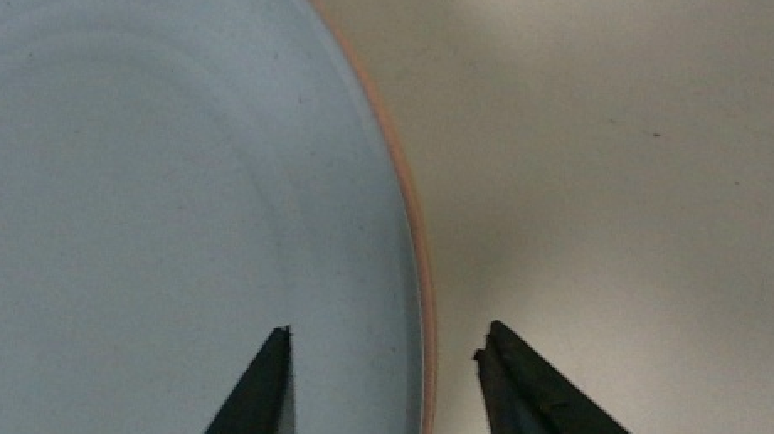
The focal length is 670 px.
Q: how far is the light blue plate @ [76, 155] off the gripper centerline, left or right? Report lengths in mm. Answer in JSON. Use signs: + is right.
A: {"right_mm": -73}
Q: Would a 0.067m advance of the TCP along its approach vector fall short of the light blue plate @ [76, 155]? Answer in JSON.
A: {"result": true}
